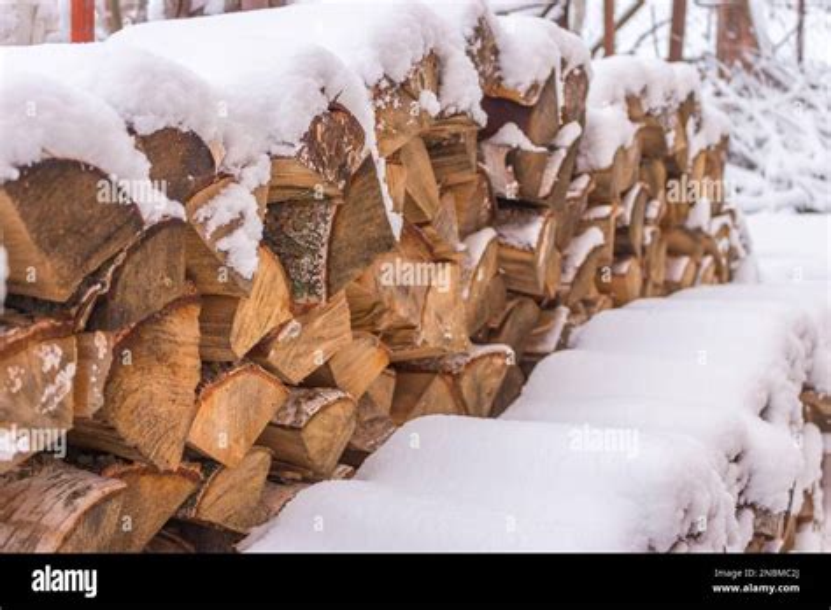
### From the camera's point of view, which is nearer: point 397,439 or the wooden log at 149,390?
wooden log at 149,390

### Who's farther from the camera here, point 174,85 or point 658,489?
point 658,489

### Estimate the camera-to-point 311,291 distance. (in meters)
1.75

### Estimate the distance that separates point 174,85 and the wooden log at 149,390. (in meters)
0.32

